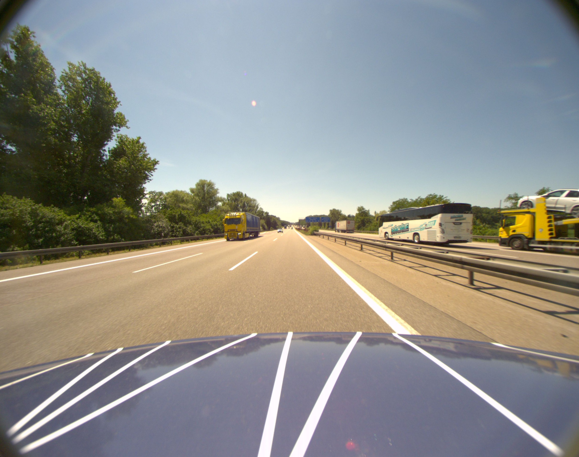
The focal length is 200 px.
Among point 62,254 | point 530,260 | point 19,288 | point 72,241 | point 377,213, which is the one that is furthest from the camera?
point 377,213

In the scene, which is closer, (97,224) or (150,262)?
(150,262)

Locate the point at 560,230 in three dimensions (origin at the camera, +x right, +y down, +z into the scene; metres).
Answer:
(15.96, -0.04, 12.03)

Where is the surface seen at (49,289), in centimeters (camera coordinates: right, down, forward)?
(-735, 181, 620)

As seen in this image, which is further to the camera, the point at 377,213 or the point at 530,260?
the point at 377,213

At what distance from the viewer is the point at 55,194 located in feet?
65.0

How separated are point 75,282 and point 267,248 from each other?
36.7 feet

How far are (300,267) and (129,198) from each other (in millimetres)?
25211

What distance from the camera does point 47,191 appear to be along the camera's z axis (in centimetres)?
2063

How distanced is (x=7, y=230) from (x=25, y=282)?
8738 millimetres

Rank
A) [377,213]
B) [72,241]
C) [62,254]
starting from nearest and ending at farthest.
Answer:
[62,254] < [72,241] < [377,213]

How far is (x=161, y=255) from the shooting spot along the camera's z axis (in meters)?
14.0

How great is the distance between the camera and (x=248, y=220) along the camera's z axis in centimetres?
3187

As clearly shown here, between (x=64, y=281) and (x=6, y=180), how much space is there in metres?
17.9

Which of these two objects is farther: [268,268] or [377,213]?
[377,213]

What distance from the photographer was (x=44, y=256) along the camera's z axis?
36.2 feet

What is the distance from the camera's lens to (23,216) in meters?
12.4

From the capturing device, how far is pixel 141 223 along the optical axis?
22.2m

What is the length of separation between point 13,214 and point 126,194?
1146 cm

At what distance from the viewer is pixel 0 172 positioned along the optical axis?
1946cm

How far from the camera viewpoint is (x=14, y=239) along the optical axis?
11.8m

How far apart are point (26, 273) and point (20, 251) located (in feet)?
14.0

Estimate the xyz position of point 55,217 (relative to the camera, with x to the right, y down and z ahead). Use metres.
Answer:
(-16.34, -0.93, 14.11)
